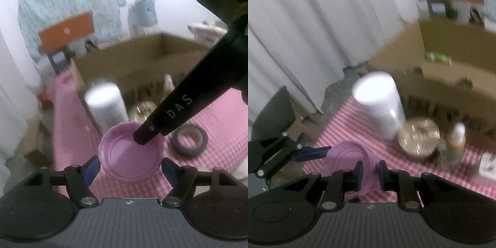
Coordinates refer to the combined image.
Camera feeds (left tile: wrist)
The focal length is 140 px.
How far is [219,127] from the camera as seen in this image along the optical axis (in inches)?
9.08

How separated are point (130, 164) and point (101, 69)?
13.16 inches

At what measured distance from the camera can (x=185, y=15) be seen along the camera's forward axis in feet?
5.21

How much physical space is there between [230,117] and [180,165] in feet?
0.51

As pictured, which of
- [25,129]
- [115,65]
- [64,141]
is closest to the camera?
[64,141]

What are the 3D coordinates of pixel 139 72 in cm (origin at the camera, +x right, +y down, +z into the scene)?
(2.5, -8.5, 22.6)

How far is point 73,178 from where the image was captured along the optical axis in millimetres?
85

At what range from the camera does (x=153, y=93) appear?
268mm

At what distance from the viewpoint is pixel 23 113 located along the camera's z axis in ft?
4.04

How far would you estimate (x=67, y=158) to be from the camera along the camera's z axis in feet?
0.87

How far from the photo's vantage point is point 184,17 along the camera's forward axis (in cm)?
160.3

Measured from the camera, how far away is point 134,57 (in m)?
0.41

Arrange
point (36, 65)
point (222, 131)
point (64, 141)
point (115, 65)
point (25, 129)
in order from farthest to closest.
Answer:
1. point (36, 65)
2. point (25, 129)
3. point (115, 65)
4. point (64, 141)
5. point (222, 131)

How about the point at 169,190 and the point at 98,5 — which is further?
the point at 98,5

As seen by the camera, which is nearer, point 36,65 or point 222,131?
point 222,131

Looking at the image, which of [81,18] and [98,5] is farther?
[98,5]

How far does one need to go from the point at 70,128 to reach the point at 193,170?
0.958 ft

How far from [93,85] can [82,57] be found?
0.679 feet

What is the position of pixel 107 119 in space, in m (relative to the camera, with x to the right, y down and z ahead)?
(-0.023, -0.006, 0.199)

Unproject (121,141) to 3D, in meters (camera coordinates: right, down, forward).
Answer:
(-0.003, 0.021, 0.164)

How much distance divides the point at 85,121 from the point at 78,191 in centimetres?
26.8

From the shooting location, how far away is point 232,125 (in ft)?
0.73

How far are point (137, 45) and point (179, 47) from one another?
0.410ft
